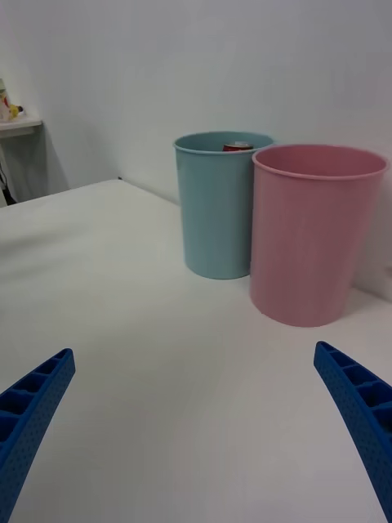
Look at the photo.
Question: The light blue bin near (216, 213) is how far from the camera in centimetres?
Answer: 49.9

Question: Length of the pink bin near (314, 244) (longest side) in centimetres?
Answer: 26.3

Question: Width of the pink bin near (314, 244) please. (Unit: centimetres)
Answer: 14.2

Question: What's the camera's distance to the pink bin near (314, 244) in centimetres?
Answer: 38.8

